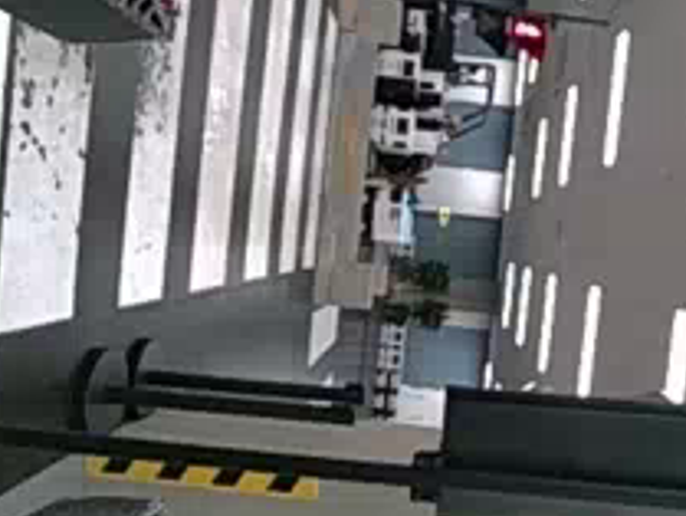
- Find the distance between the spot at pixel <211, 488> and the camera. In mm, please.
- 2436 millimetres
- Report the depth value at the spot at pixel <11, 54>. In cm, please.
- 186.7 centimetres
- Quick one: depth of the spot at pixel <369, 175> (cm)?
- 952.1 centimetres
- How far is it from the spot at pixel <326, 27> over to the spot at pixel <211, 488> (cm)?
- 437.0 centimetres
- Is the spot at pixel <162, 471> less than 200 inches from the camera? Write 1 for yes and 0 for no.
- 1
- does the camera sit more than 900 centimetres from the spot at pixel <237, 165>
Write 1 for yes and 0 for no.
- 0
